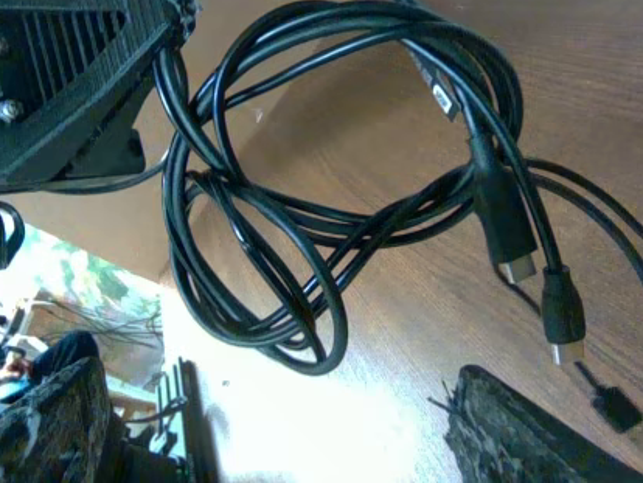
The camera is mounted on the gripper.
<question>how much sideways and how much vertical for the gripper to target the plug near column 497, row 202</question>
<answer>Right: 5.7 cm, then up: 1.5 cm</answer>
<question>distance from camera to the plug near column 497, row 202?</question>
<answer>13.5 cm</answer>
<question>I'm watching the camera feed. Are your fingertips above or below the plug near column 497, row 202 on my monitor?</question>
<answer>Below</answer>
